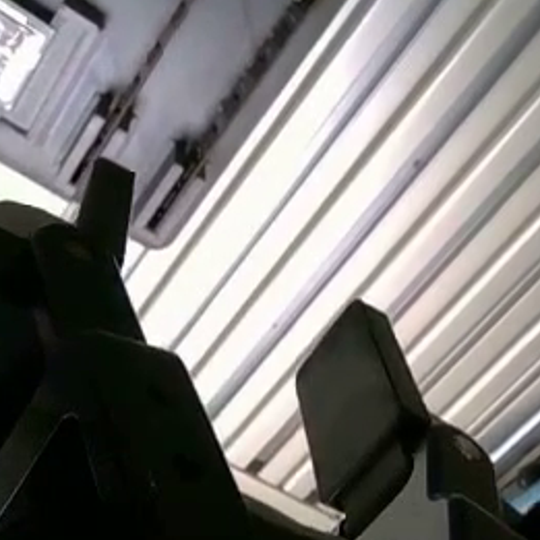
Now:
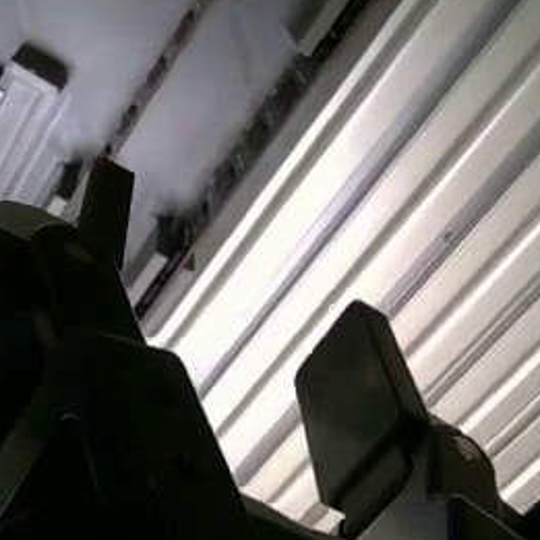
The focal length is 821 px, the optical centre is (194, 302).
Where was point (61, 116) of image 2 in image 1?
[99, 54]
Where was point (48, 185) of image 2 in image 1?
[86, 111]
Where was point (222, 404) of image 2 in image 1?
[232, 302]
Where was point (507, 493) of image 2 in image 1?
[469, 394]
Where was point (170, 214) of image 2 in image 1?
[184, 139]
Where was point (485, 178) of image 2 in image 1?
[444, 111]
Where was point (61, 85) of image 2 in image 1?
[100, 26]
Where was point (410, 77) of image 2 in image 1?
[382, 25]
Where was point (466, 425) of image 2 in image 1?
[432, 330]
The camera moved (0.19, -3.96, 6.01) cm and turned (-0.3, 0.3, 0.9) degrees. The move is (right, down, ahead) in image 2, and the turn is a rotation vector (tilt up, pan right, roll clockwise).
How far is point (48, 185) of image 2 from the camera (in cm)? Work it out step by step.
Same point in image 1: (86, 111)
Lens distortion: small
Without the rotation = (86, 111) rotated by (0.3, -0.3, -0.9) degrees = (78, 108)
Shift in y = 108 - 185 = -77 px
Pixels from centre = 108 - 302 = -194 px
Depth = (focal length · move down - pixels from centre · move ahead) / shift = (821 · (-3.96) - (-194) · 6.01) / (-77) = (-3251.16 - (-1165.94)) / (-77) = -2085.22 / (-77) = 27.1 cm
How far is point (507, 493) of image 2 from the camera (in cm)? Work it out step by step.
Same point in image 1: (469, 394)
Lens distortion: small
Without the rotation = (469, 394) rotated by (0.3, -0.3, -0.9) degrees = (465, 385)
Shift in y = 385 - 493 = -108 px
Pixels from centre = 385 - 302 = 83 px
Depth = (focal length · move down - pixels from centre · move ahead) / shift = (821 · (-3.96) - 83 · 6.01) / (-108) = (-3251.16 - 498.83) / (-108) = -3749.99 / (-108) = 34.7 cm
